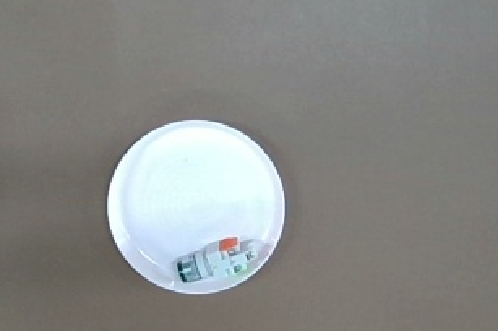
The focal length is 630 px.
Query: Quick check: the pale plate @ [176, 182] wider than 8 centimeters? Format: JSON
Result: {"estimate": true}
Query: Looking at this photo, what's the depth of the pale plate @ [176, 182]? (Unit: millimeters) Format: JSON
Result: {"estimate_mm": 665}
